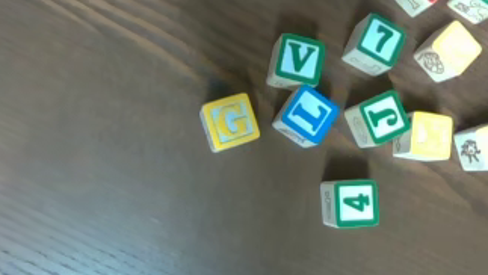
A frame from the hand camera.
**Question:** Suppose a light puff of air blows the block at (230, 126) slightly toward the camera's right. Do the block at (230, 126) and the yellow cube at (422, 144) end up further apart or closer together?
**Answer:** closer together

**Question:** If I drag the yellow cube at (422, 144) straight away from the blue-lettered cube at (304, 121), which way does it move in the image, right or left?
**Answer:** right

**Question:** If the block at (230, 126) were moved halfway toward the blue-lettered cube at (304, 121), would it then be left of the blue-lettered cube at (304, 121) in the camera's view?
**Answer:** yes

